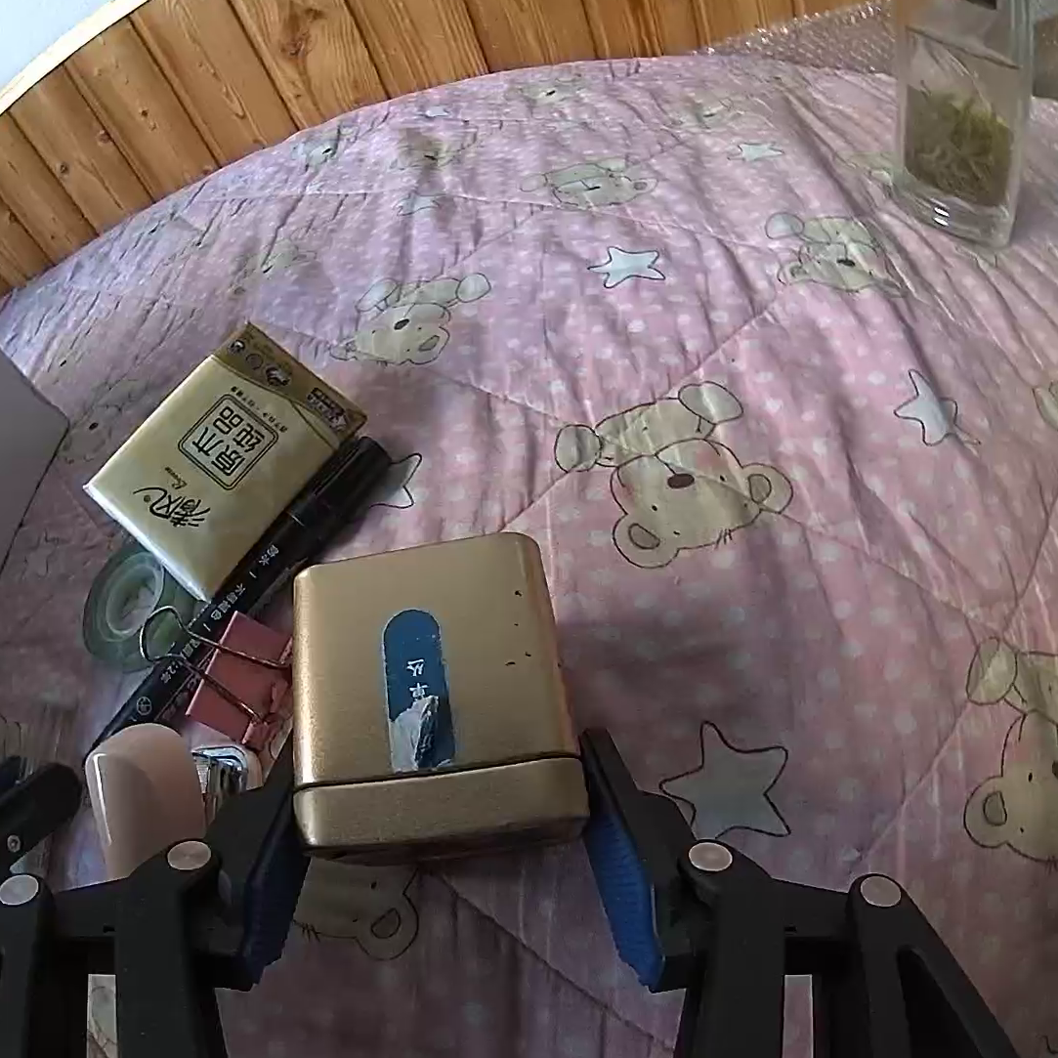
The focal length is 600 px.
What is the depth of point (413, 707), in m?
0.090
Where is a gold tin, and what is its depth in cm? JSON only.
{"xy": [436, 686], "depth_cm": 9.1}
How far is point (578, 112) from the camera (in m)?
0.292
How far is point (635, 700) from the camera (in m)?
0.127
